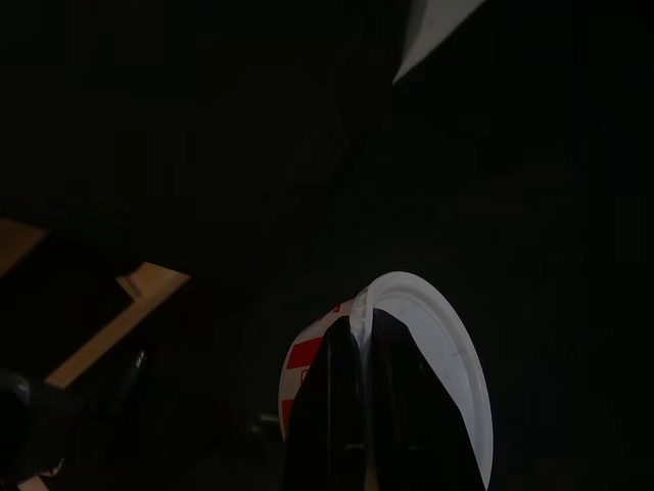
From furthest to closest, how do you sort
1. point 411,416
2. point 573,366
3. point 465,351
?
point 573,366, point 465,351, point 411,416

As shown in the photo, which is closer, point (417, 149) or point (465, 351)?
point (465, 351)

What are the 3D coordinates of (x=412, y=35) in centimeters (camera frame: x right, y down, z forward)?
(12.7, -30.1, 60.8)

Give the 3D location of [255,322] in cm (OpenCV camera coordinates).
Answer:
(-9.0, 10.5, 53.5)

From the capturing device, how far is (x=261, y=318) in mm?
535

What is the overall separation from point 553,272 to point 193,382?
0.473 m

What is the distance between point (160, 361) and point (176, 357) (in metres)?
0.021

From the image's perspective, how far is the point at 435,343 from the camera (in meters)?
0.159

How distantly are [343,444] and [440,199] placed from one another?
0.511 m

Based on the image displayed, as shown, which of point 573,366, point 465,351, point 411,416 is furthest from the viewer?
point 573,366

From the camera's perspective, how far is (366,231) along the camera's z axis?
546 mm

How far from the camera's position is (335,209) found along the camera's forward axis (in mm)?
556

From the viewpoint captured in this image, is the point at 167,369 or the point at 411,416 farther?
the point at 167,369

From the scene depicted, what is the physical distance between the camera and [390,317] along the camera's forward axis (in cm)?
10.1

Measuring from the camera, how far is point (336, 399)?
0.246 feet

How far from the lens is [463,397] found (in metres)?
0.161

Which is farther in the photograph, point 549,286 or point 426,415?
point 549,286

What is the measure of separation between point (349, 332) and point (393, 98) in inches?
21.62

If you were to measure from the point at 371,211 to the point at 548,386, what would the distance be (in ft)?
0.980

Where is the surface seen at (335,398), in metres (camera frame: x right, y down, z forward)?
(0.002, 0.028, 0.075)

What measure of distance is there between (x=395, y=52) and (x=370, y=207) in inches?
8.85

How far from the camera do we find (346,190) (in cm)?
56.1

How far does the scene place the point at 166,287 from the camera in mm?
555
